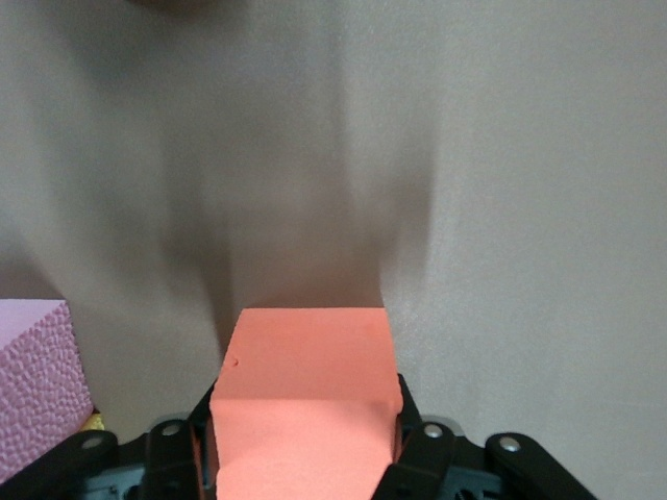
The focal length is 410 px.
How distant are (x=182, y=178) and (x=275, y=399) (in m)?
0.089

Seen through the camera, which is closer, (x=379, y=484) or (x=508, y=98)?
(x=379, y=484)

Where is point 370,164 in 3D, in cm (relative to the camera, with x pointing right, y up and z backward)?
(1.3, 3.4, -15.3)

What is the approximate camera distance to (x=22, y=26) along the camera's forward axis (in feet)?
0.441

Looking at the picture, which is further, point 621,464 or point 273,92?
point 621,464

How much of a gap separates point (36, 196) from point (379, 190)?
132 millimetres

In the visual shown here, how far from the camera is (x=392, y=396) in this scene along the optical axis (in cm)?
12.4

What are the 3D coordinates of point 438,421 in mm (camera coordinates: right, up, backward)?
(50, -82, -197)

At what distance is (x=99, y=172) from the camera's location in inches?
5.97

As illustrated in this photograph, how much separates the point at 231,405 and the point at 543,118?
14.7 cm

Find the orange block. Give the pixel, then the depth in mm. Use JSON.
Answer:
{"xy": [306, 384], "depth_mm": 126}

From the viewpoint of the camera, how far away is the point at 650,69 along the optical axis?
5.64 inches

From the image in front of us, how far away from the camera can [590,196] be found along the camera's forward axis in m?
0.159

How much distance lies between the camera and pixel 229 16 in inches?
5.30

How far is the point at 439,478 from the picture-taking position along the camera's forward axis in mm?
88

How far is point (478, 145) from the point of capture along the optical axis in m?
0.151

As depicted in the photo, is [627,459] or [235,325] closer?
[235,325]

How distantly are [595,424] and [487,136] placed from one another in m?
0.157
